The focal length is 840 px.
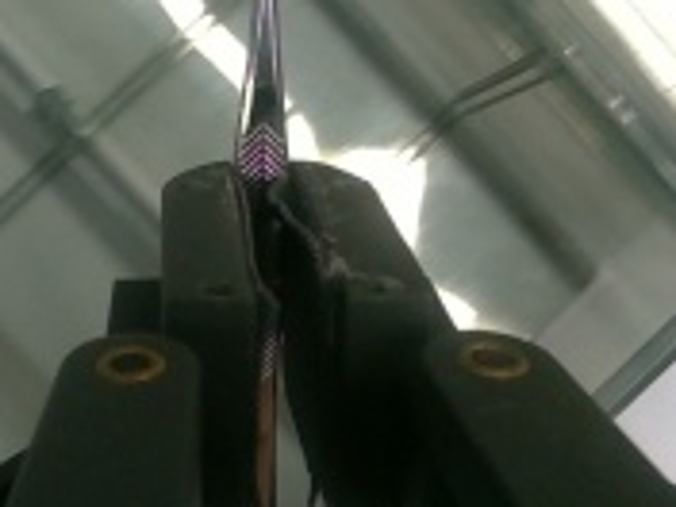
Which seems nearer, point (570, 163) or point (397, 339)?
point (397, 339)

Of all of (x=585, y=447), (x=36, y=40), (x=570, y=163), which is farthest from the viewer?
(x=570, y=163)

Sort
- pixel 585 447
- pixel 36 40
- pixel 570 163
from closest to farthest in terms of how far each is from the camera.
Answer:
pixel 585 447, pixel 36 40, pixel 570 163

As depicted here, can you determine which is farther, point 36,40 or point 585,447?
point 36,40

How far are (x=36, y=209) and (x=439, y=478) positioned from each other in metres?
0.114

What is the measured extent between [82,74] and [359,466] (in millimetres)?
112

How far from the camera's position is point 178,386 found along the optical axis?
0.070 meters

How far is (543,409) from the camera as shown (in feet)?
0.237

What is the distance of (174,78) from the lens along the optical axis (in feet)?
0.546

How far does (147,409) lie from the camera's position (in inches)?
2.61

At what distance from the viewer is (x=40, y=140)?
0.160 metres

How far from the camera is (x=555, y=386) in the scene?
0.076m

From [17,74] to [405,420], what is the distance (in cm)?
11.7

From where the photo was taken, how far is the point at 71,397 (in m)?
0.067

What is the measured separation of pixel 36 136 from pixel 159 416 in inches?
4.37

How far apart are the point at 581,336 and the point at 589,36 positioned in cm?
6.3

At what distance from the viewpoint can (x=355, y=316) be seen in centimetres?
8.1

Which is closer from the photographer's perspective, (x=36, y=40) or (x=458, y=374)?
(x=458, y=374)

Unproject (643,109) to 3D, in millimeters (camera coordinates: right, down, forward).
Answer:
(63, -30, 188)

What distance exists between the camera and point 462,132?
0.586 ft

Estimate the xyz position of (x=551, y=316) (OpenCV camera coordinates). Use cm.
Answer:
(4.3, 1.3, 18.3)

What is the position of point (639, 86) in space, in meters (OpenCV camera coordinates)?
(0.062, -0.035, 0.188)

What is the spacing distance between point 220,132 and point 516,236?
0.065 m
